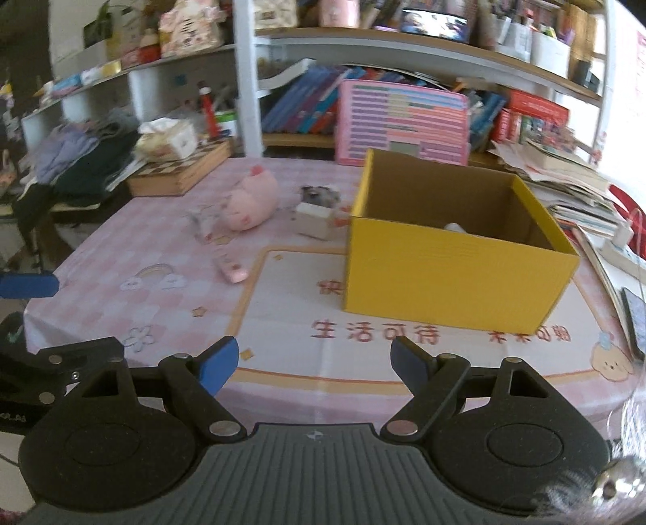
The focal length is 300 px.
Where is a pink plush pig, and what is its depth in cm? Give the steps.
Location: (252, 201)
Edge pixels: (227, 226), (275, 178)
Size in the image = √((275 − 227)² + (226 − 178)²) = 68 px
Real size ≈ 10.4 cm
Depth = focal length × real size / size in the image = 300 × 10.4 / 68 = 45.9 cm
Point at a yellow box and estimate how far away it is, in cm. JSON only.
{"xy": [501, 278], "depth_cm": 25.1}
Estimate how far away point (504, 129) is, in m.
0.638
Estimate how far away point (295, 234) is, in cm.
45.1
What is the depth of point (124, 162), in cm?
60.2
